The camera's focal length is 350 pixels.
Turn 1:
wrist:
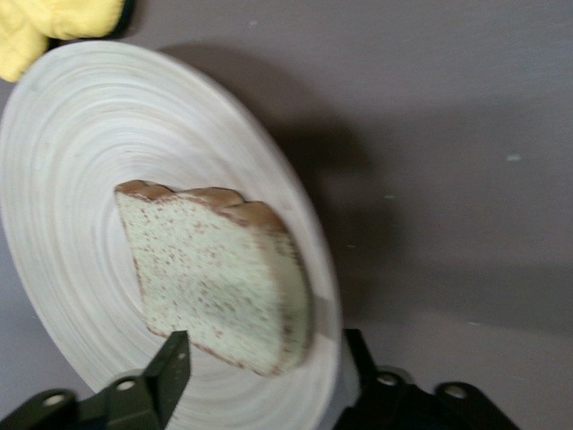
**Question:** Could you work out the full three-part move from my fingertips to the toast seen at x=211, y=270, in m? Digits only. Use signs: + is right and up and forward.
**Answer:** (-0.034, 0.023, 0.043)

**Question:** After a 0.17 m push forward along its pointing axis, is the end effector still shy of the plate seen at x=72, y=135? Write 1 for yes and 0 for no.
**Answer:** 0

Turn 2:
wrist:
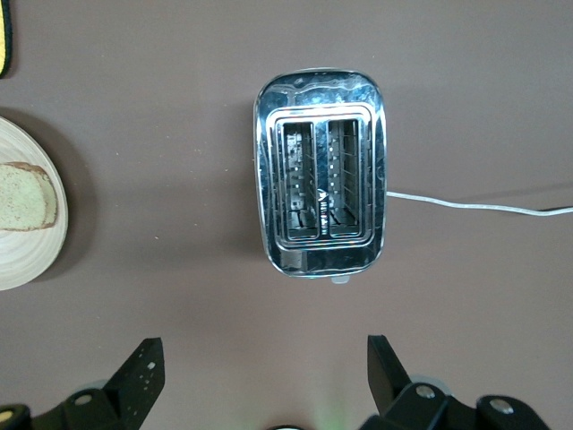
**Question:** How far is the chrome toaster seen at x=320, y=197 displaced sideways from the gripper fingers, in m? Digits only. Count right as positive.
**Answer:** 0.051

